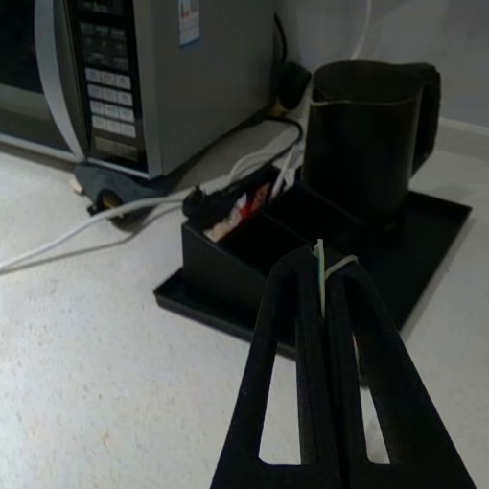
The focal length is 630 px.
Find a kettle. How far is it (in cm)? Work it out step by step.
Position in the image: (371, 130)
Opposite edges: (361, 221), (379, 63)
Size in the image = √((379 − 361)² + (221 − 63)²) = 159 px
Actual size ≈ 17.3 cm
Distance from the camera = focal length × actual size / size in the image = 630 × 17.3 / 159 = 68.5 cm
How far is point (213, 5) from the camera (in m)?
0.79
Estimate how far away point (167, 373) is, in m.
0.57
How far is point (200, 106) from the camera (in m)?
0.83
